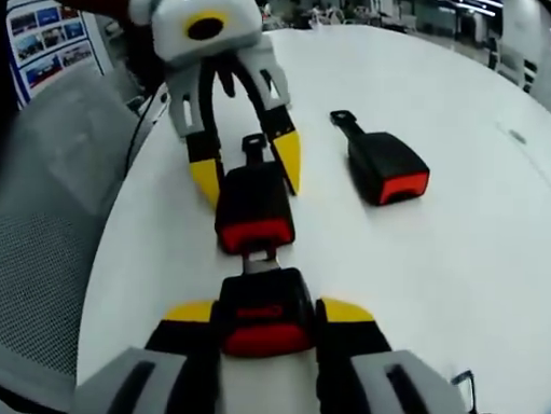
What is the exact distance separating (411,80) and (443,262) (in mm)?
391

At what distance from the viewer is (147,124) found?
0.357 meters

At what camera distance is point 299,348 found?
0.100 m

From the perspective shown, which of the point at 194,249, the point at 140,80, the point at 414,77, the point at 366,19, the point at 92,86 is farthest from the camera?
the point at 366,19

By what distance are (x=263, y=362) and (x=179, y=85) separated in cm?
20.4

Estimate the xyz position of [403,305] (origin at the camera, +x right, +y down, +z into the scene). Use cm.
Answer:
(7.8, 6.0, 11.3)

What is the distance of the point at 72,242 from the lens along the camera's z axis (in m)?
0.181

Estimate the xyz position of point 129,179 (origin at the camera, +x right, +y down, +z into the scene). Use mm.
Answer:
(-187, -35, 249)

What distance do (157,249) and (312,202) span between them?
0.133 metres

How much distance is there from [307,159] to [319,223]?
77 mm

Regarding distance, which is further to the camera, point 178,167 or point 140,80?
point 140,80

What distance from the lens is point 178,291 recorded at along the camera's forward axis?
0.467ft

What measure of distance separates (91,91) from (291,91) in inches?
13.25

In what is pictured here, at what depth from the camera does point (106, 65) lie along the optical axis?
140.8 centimetres

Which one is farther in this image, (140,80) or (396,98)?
(140,80)

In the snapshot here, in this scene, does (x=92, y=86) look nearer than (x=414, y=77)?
Yes

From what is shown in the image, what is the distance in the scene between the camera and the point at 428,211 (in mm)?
152

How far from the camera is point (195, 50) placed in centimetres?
11.9

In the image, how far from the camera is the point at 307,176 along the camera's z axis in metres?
0.199

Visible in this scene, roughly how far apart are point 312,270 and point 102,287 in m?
0.178

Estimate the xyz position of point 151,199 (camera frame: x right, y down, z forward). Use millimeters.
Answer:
(-130, -7, 213)

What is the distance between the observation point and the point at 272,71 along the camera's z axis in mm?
157

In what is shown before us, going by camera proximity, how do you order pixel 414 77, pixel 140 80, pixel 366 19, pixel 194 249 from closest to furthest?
1. pixel 194 249
2. pixel 414 77
3. pixel 140 80
4. pixel 366 19
